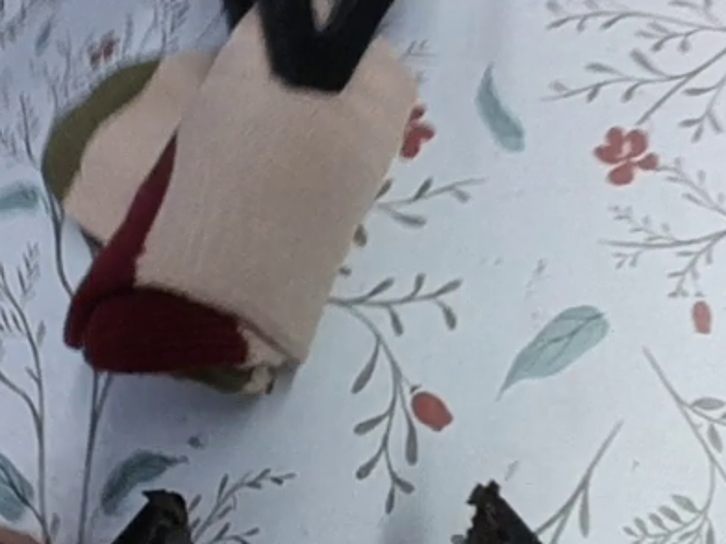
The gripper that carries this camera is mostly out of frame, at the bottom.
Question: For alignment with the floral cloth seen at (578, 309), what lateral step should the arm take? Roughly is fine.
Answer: 6 cm right

